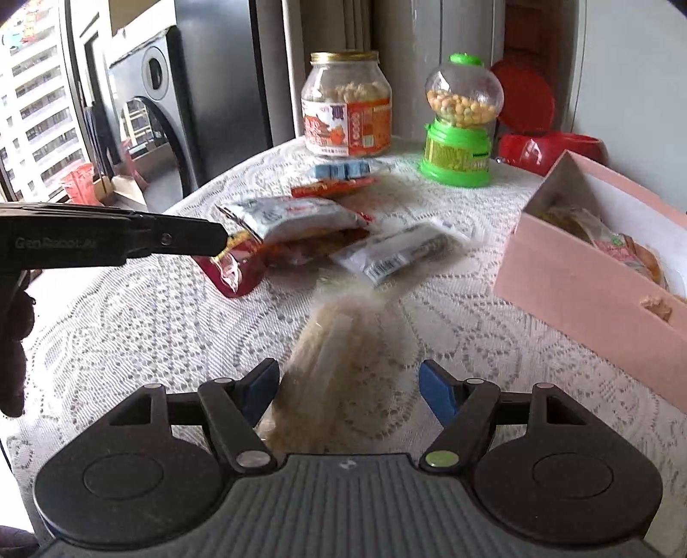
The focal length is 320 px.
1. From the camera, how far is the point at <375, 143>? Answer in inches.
14.8 inches
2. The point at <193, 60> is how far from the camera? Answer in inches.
24.2 inches
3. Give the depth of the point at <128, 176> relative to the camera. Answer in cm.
135.8 centimetres
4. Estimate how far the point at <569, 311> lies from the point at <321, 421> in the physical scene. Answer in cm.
16.4 centimetres
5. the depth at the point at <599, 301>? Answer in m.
0.148 metres
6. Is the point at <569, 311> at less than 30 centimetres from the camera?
Yes
